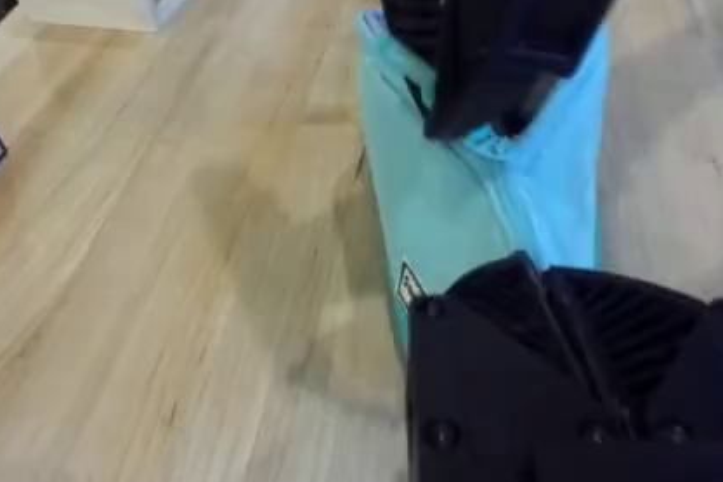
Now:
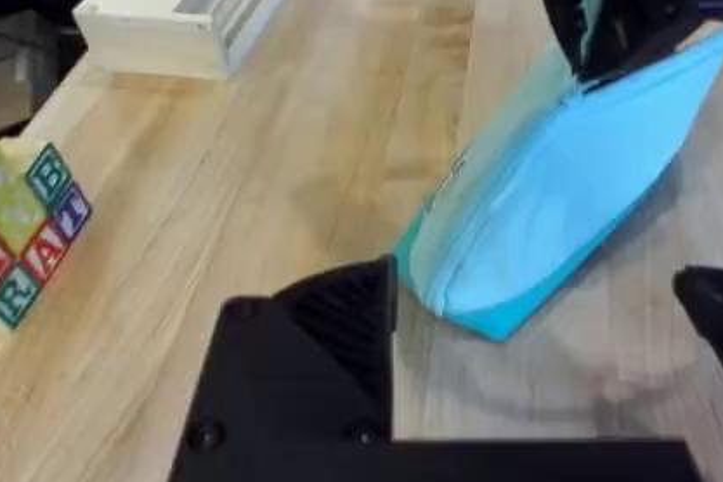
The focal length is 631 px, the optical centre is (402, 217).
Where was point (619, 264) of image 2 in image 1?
hidden
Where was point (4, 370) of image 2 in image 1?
out of view
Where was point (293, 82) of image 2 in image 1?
[222, 33]
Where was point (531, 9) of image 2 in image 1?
out of view
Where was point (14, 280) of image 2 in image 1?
out of view
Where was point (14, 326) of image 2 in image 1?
out of view
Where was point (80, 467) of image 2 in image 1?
out of view
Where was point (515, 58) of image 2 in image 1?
hidden
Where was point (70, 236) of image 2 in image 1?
out of view
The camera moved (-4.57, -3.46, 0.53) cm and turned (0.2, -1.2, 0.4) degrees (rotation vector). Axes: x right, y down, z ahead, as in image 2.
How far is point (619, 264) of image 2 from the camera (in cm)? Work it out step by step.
In image 1: hidden, so can't triangulate
Depth ~ 35.3 cm
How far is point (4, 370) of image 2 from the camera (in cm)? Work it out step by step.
In image 1: out of view, so can't triangulate
Depth ~ 33.1 cm
